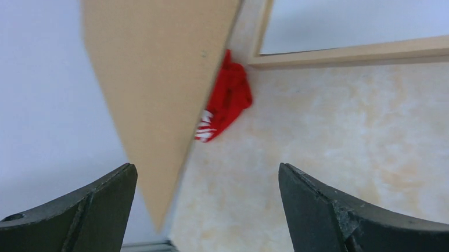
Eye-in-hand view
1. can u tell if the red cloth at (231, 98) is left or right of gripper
right
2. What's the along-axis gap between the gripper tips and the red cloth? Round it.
approx. 13 inches
